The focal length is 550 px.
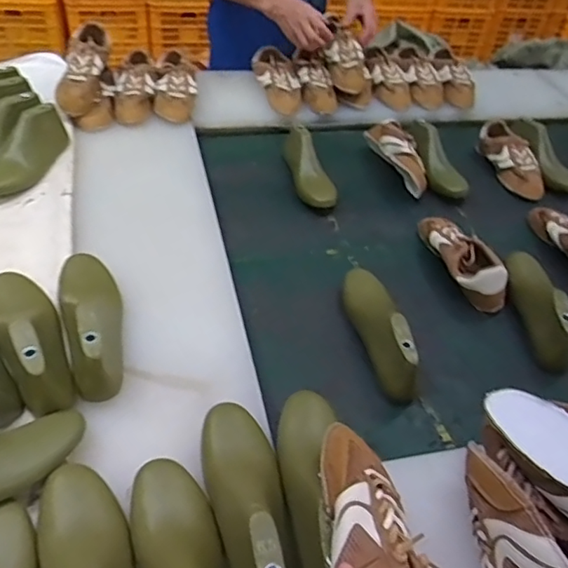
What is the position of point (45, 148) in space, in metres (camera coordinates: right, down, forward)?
(-0.431, -0.246, 1.000)

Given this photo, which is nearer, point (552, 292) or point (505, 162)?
point (552, 292)

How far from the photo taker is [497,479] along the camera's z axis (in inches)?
21.03

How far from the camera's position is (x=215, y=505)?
0.545m

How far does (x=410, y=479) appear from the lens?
618 millimetres

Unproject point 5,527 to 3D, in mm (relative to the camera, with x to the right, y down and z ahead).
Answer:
(-259, 227, 515)

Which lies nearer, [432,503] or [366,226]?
[432,503]

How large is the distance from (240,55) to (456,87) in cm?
55.7

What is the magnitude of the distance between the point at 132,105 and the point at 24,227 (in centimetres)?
40.5

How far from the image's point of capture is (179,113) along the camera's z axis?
1167mm

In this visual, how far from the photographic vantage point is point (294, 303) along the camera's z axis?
2.858ft

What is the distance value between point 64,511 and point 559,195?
1.158 metres

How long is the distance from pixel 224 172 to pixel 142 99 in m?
0.242

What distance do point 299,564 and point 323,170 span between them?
0.777 metres

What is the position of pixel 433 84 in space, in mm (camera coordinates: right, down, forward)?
(375, -499, 1383)

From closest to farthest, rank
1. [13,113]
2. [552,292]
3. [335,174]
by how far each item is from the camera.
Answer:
1. [552,292]
2. [13,113]
3. [335,174]

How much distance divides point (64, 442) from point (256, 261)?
0.451 metres

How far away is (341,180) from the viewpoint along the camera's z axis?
114.8 centimetres

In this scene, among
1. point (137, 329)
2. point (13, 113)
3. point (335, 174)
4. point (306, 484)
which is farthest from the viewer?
point (335, 174)

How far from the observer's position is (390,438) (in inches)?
28.08

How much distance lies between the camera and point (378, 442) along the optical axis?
716 mm

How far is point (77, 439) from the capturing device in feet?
1.948

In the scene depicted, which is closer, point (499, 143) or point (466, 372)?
point (466, 372)
